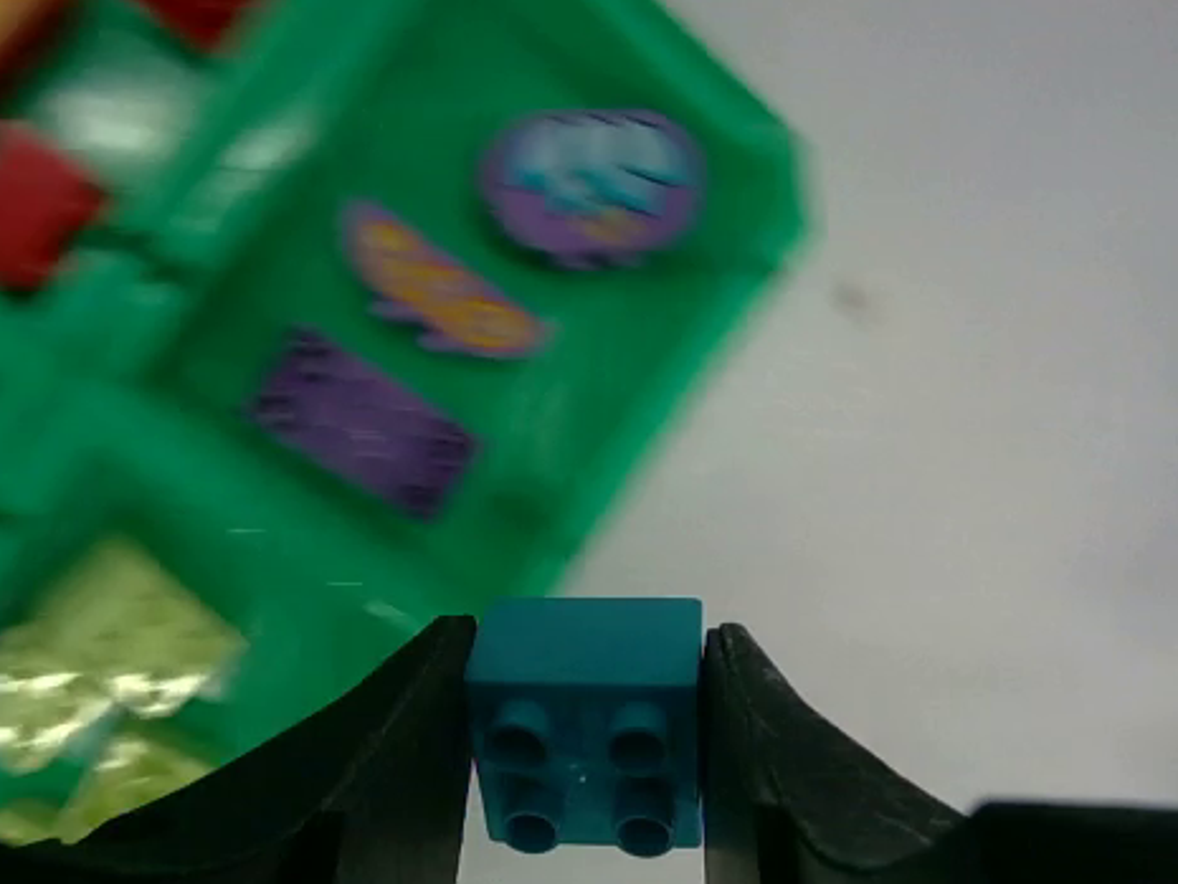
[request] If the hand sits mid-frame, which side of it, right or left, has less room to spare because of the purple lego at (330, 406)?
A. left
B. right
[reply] A
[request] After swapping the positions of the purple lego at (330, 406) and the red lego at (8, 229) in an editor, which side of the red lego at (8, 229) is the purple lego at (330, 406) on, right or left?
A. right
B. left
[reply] B
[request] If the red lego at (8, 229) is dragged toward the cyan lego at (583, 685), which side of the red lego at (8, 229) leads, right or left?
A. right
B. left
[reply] A
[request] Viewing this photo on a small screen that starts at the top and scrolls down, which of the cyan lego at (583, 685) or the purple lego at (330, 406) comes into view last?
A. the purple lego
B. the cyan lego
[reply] B
